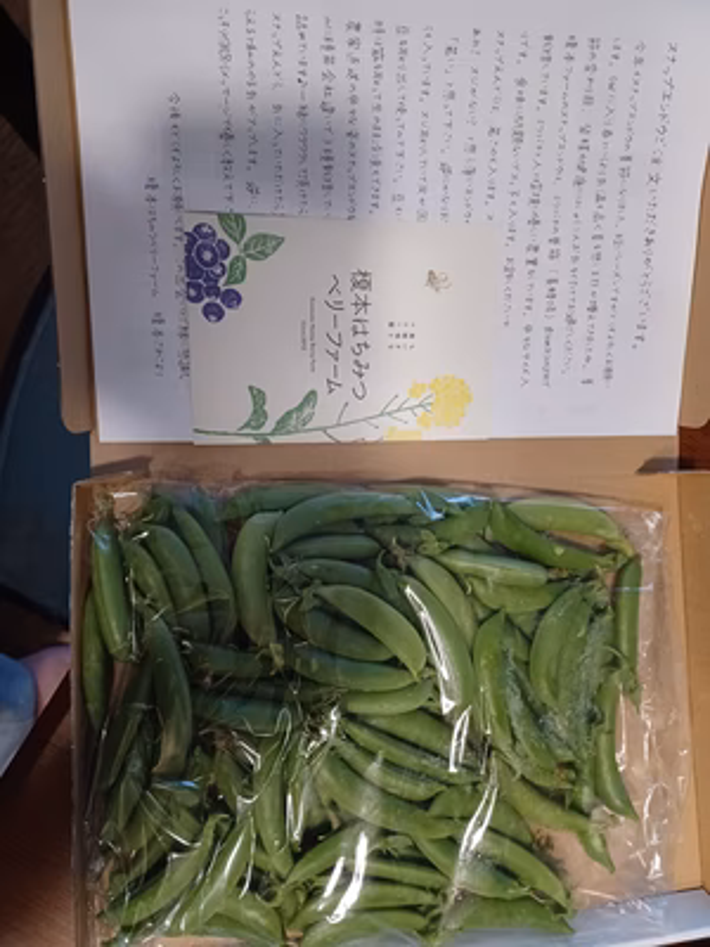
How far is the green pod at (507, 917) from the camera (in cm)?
34.7
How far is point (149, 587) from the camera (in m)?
0.33
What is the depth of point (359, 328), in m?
0.33
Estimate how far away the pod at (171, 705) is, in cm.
35.1
